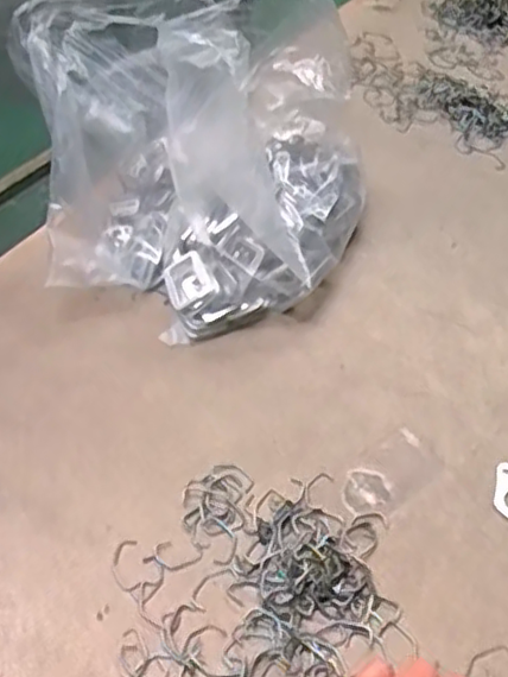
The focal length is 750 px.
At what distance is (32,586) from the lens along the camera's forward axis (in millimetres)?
481

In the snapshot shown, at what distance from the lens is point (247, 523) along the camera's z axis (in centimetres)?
50.9

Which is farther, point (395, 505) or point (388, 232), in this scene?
point (388, 232)

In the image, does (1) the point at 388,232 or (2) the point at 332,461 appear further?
(1) the point at 388,232

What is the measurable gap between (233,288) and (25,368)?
0.181 m

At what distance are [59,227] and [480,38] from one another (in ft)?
2.141

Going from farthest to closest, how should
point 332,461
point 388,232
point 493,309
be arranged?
point 388,232 > point 493,309 > point 332,461

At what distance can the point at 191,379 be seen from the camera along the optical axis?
1.949 ft

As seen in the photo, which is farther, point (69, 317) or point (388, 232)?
point (388, 232)

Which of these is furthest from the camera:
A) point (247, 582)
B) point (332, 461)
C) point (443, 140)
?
point (443, 140)

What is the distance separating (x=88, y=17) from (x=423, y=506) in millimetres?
503

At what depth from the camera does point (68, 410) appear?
0.581 metres

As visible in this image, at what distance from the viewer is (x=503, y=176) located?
0.774m

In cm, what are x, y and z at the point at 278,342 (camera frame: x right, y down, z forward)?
(2.0, 0.3, 62.4)

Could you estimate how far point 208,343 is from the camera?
0.625 meters

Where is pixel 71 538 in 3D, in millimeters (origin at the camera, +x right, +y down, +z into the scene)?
(-121, 133, 503)

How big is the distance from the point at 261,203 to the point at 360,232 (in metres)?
0.120

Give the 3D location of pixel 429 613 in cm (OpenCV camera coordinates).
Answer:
(10.8, 16.9, 46.4)

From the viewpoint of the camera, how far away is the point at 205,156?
0.642 meters

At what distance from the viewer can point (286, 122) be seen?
0.690 meters

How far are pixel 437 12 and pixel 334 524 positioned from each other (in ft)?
2.637

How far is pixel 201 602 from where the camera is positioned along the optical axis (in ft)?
1.556

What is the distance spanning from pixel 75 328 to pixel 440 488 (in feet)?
1.072
